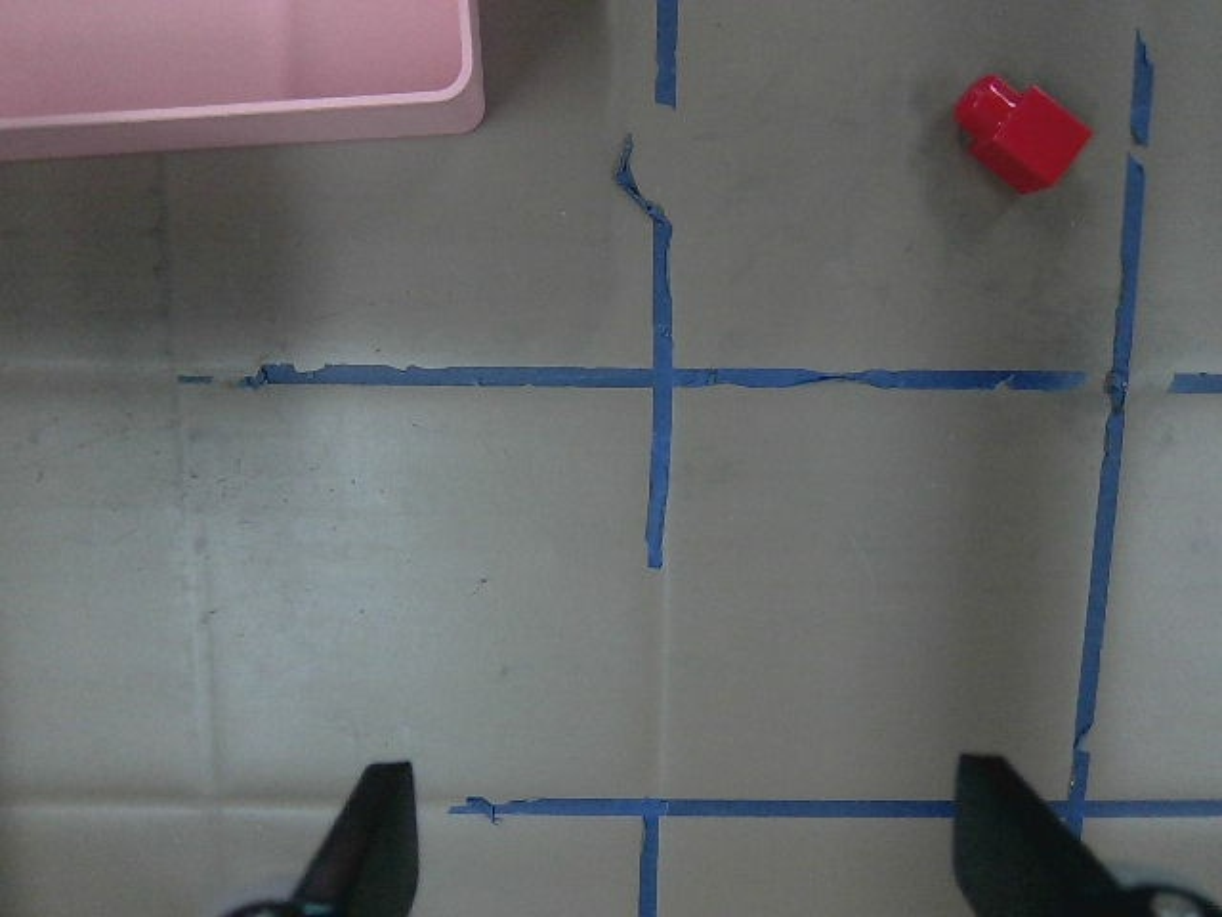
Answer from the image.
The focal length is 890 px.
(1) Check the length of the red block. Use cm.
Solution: 5.9 centimetres
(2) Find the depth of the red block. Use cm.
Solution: 41.0 centimetres
